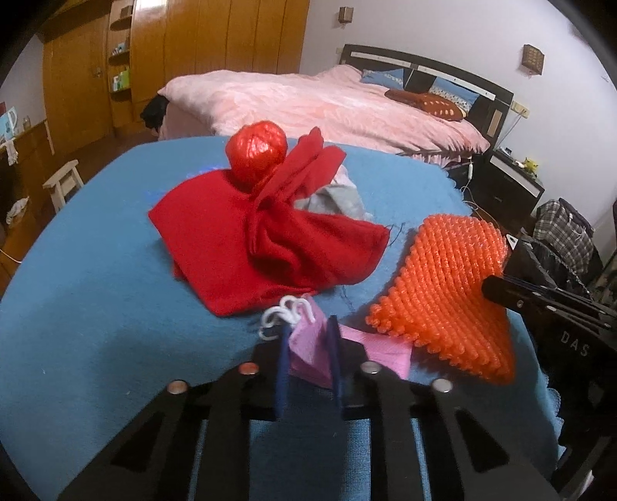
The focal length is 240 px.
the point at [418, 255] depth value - 176 millimetres
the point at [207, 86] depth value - 550 millimetres
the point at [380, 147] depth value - 615 millimetres
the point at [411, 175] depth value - 325 millimetres
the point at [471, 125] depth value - 1311 millimetres
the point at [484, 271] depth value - 147 millimetres
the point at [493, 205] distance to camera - 1338 millimetres
